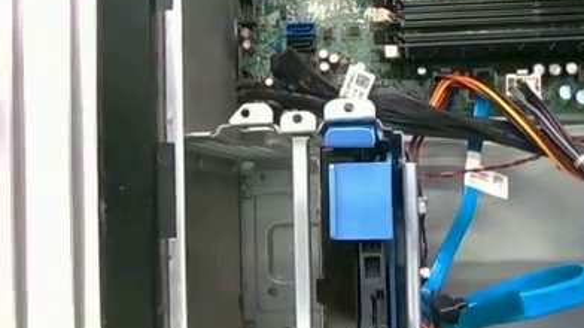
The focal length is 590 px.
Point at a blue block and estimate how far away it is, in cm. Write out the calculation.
Pixel: (359, 185)
Endpoints: (362, 163), (362, 240)
Size in the image = 240 - 163 = 77 px
Real size ≈ 2.6 cm
Distance from the camera = focal length · real size / size in the image = 590 · 2.6 / 77 = 19.9 cm
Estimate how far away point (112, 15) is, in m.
0.192
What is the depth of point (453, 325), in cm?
23.7
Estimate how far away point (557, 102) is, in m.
0.334
